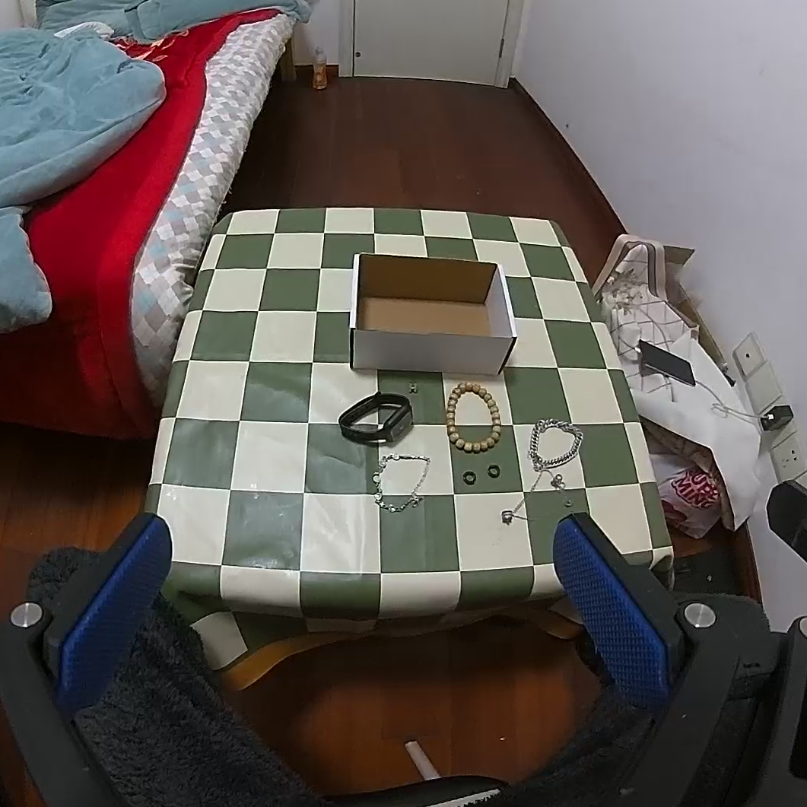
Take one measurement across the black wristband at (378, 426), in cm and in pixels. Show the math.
Real size: about 5.3 cm
Edge pixels: (368, 396), (384, 443)
Apparent size = sqrt((384 - 368)^2 + (443 - 396)^2) = 50 px
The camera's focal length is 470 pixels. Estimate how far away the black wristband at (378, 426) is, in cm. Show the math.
Distance = focal length * real size / apparent size = 470 * 5.3 / 50 = 49.8 cm
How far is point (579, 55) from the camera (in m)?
1.367
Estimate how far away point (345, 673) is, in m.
0.694
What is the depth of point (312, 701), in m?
0.663
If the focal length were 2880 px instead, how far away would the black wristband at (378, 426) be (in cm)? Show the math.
Distance = focal length * real size / apparent size = 2880 * 5.3 / 50 = 305.3 cm
